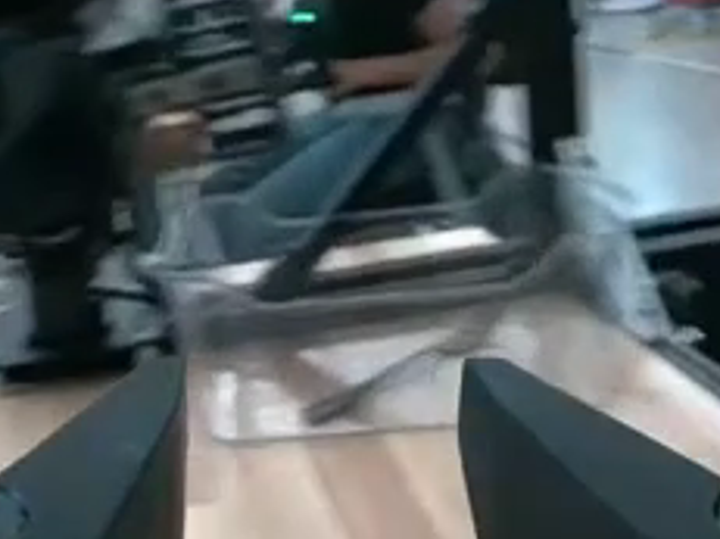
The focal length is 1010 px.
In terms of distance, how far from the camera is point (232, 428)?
59.8 cm

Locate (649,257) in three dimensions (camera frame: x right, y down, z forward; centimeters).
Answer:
(21.4, -1.0, 78.7)

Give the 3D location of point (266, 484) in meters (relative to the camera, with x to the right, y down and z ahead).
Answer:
(-0.051, 0.114, 0.539)

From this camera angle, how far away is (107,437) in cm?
8.2

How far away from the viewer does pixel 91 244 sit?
692 millimetres

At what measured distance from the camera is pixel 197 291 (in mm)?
576

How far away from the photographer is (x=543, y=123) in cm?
73.3

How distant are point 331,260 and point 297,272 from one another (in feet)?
0.122

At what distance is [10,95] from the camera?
35.1 cm

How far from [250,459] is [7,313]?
0.288 m

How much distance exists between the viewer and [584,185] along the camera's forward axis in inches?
27.04

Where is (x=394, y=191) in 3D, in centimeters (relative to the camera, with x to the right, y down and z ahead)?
(2.2, -5.8, 74.8)

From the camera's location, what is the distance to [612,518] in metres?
0.075

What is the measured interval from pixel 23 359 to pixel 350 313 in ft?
0.753

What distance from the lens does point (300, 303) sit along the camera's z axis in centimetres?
66.8

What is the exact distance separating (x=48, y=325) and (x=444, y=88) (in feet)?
1.064
